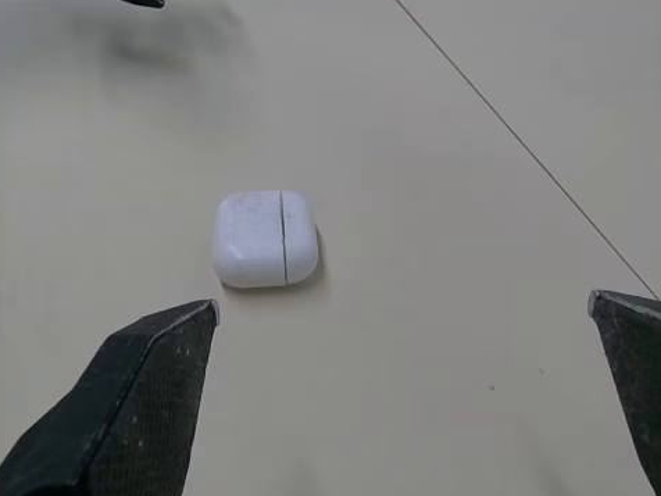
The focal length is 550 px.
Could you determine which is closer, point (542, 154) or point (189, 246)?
point (189, 246)

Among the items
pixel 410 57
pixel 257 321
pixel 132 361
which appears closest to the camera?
pixel 132 361

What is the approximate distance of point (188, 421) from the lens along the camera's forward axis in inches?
3.36

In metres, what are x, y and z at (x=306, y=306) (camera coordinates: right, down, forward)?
(-0.010, 0.025, 0.231)

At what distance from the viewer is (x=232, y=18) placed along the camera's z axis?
428 mm

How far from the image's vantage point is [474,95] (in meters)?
0.363

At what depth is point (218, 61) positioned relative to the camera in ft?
1.246

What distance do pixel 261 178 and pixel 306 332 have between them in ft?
0.342

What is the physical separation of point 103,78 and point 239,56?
0.093 metres

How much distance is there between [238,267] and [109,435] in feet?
0.546

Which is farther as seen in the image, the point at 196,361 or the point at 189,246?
the point at 189,246

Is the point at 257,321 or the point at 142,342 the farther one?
the point at 257,321

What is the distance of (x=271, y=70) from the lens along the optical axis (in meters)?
0.373

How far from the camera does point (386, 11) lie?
0.458 m

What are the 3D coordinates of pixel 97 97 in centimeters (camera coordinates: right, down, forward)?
(-14.8, -9.5, 34.4)

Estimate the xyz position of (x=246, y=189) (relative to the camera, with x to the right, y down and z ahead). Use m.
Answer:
(-0.044, -0.031, 0.284)

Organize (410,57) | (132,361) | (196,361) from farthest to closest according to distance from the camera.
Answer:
1. (410,57)
2. (196,361)
3. (132,361)

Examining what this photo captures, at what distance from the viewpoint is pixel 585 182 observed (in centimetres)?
29.9

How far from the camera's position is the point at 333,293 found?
23.6 cm

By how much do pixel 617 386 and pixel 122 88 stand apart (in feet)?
1.136

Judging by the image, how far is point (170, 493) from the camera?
0.251 ft

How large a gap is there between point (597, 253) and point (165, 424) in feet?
0.794
